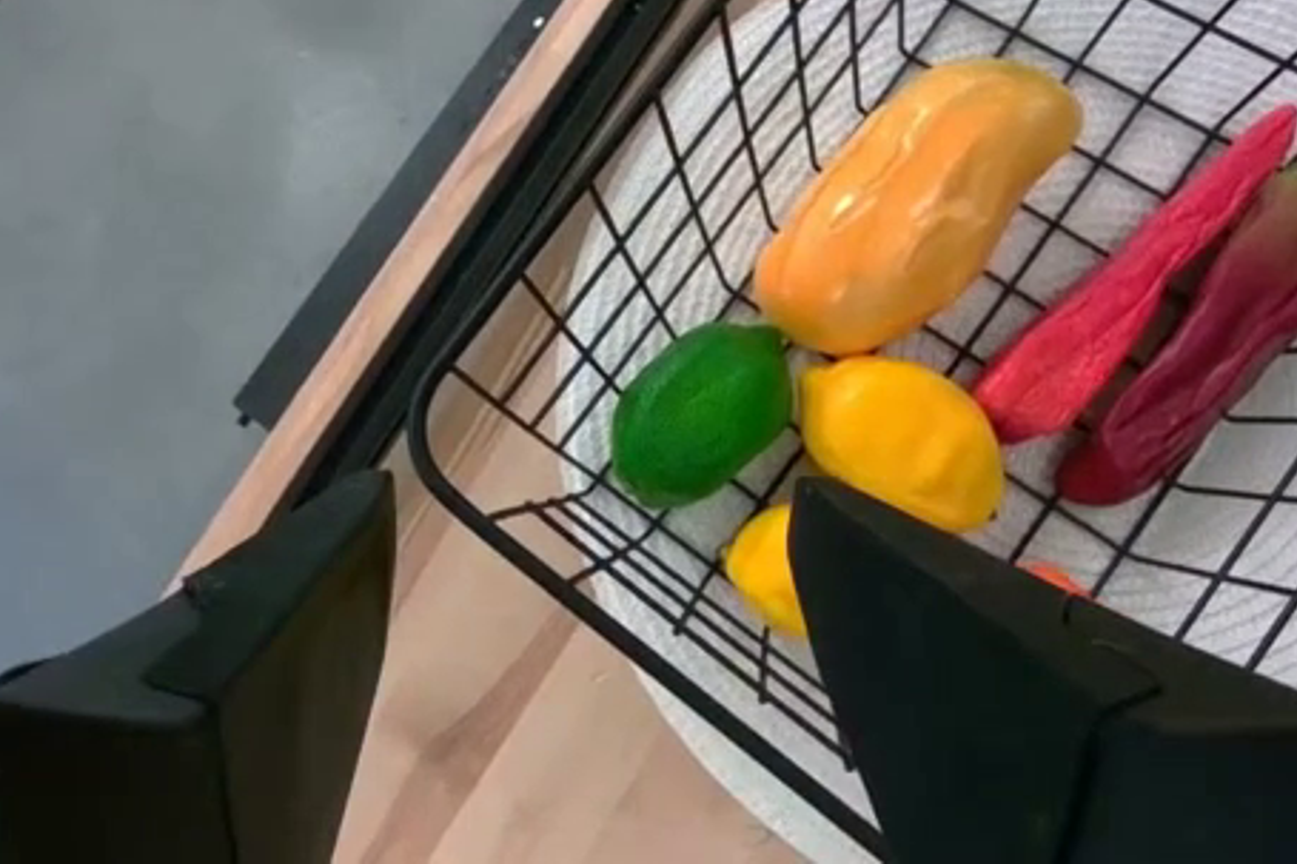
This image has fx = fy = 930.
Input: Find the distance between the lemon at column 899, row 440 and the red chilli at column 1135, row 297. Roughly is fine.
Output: roughly 0.10 m
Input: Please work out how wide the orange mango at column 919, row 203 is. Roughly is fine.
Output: roughly 0.06 m
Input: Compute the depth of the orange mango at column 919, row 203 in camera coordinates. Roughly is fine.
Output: roughly 0.28 m
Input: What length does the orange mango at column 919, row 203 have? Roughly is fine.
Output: roughly 0.11 m
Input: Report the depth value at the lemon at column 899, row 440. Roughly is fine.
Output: roughly 0.28 m
